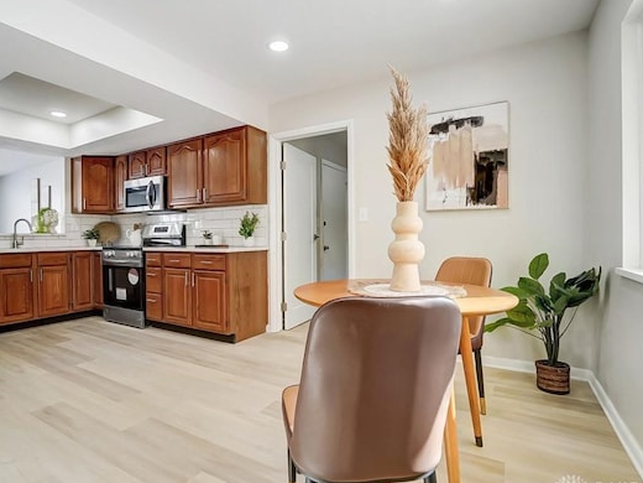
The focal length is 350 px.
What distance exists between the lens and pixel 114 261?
12.9ft

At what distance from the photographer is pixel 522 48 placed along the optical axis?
263cm

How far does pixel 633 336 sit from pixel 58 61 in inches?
137

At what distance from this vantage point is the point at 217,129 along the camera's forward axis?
11.7 feet

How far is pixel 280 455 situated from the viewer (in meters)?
1.58

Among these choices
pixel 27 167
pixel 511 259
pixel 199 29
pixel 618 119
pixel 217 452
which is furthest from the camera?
pixel 27 167

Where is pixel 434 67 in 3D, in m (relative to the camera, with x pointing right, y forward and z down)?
(0.90, 2.90, -1.40)

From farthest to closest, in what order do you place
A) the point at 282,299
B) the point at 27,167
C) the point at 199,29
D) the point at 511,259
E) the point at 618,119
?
the point at 27,167, the point at 282,299, the point at 511,259, the point at 199,29, the point at 618,119

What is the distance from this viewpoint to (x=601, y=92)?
86.0 inches

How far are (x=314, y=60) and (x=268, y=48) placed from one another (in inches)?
15.0

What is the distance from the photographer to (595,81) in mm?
2307

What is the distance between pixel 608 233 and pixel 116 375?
10.7 ft

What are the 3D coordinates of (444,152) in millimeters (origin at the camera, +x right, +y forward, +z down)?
(949, 2814, -691)

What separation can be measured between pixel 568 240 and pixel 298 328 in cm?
256

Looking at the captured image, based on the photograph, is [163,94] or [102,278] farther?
[102,278]

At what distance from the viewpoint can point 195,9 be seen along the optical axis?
2.07 meters

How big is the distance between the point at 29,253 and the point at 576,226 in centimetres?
511

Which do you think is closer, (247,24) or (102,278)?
(247,24)

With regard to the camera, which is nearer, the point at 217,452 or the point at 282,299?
the point at 217,452

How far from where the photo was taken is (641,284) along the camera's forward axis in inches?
64.7

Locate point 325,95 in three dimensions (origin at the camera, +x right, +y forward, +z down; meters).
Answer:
(0.03, 3.35, -1.39)

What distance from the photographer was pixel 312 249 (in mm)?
4276

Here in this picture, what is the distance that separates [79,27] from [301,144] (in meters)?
2.38
